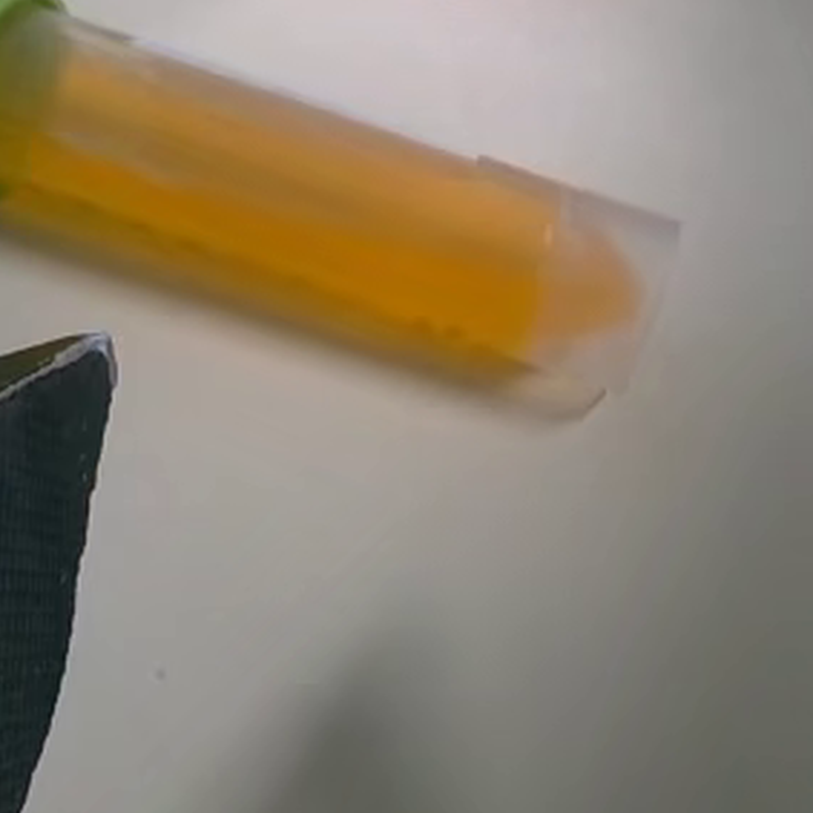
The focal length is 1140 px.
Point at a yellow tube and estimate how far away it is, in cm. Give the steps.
Pixel: (486, 268)
Edge pixels: (238, 293), (307, 104)
Span in pixels = √((307 − 238)² + (293 − 104)²) = 201 px
Real span ≈ 3.1 cm
Depth = focal length × real span / span in pixels = 1140 × 3.1 / 201 = 17.6 cm
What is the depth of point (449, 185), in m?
0.171
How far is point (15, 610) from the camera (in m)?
0.077
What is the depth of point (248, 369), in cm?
16.8
